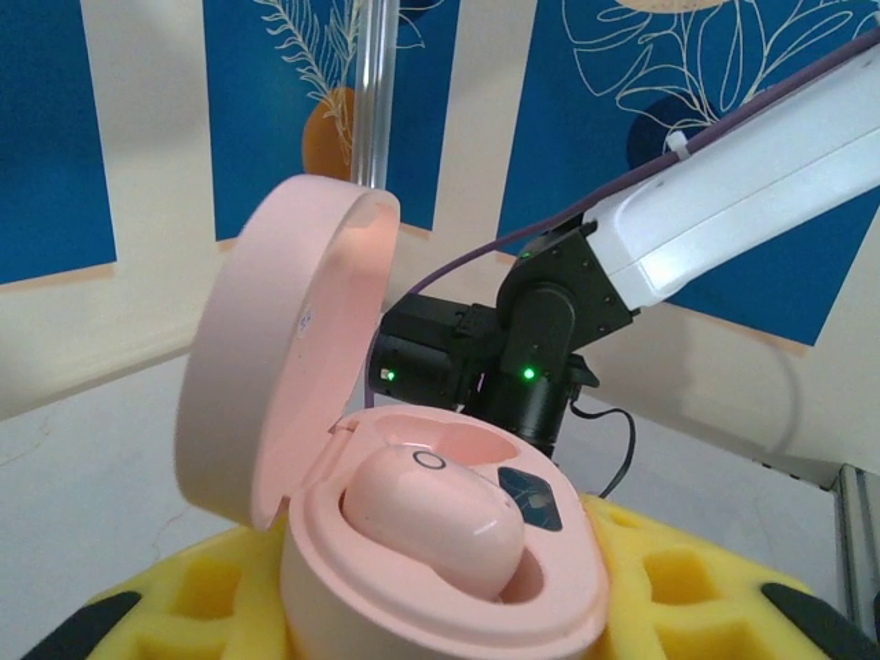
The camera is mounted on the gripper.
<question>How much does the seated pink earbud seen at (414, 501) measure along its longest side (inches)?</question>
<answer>Roughly 0.8 in.</answer>
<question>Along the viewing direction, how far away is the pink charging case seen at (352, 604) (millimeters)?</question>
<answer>Roughly 50 mm.</answer>
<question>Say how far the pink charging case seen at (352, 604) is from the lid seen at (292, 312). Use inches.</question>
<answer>Roughly 1.1 in.</answer>
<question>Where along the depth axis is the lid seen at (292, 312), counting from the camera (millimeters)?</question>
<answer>Roughly 46 mm.</answer>
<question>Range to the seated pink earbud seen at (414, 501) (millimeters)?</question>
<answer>Roughly 59 mm.</answer>
